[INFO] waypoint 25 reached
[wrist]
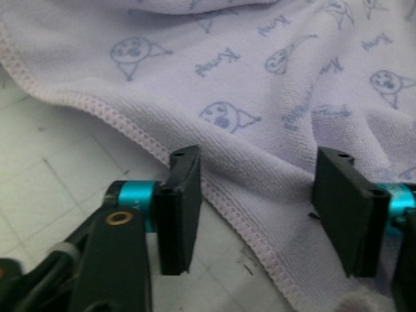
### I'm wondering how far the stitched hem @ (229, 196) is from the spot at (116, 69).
Estimated: 0.075 m.

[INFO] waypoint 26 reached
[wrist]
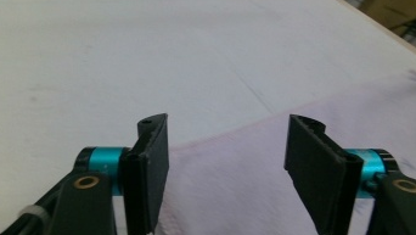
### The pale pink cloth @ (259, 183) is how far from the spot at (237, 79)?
About 0.096 m, straight-line.

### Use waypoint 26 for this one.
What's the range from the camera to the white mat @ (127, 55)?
The camera is 0.202 m from the white mat @ (127, 55).

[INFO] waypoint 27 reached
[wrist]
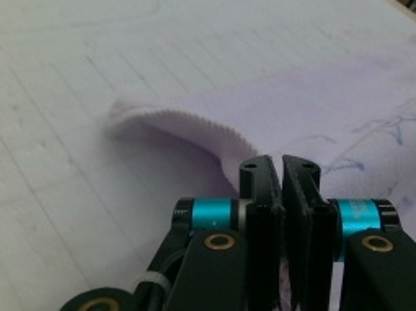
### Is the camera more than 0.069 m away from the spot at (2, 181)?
Yes

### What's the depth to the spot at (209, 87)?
It's 0.222 m away.

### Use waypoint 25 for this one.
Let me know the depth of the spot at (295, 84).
0.126 m from the camera.

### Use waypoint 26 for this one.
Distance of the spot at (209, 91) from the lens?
0.201 m.

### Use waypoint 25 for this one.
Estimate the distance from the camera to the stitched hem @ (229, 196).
The stitched hem @ (229, 196) sits about 0.092 m away.

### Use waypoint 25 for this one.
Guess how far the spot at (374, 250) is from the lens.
Maybe 0.068 m.

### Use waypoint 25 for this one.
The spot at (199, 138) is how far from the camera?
The depth is 0.095 m.

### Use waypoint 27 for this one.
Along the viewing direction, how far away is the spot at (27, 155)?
I'd say 0.156 m.

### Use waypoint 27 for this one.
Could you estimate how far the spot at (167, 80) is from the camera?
Close to 0.215 m.

